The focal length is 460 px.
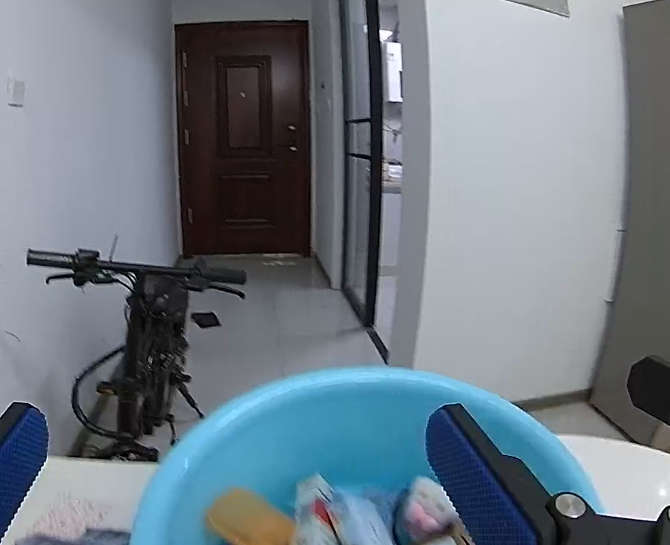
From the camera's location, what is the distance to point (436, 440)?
109 mm

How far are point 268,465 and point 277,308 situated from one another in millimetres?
2724

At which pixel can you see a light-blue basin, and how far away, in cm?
[312,419], 35.4 cm

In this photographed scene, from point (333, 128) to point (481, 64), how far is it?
1.907 metres

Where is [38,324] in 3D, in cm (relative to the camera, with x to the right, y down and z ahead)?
(-88.2, 15.9, 115.5)

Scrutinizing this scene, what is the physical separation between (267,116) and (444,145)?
8.994 ft

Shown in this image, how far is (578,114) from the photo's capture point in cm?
152.2

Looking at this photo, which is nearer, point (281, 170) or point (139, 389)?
point (139, 389)

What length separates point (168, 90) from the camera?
132.02 inches

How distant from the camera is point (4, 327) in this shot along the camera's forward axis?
951 millimetres

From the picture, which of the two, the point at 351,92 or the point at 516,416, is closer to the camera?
the point at 516,416

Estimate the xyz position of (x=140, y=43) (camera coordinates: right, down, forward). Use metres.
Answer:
(-1.121, -1.417, 2.346)

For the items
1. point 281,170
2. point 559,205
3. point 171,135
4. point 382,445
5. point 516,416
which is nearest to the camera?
point 516,416

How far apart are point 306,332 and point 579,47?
2.070 metres

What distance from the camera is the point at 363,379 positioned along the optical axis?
0.367 m

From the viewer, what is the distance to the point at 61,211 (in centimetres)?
134.0

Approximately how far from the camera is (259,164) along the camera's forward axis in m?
3.969

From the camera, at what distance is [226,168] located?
3.925 m

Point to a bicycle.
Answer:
[149, 353]
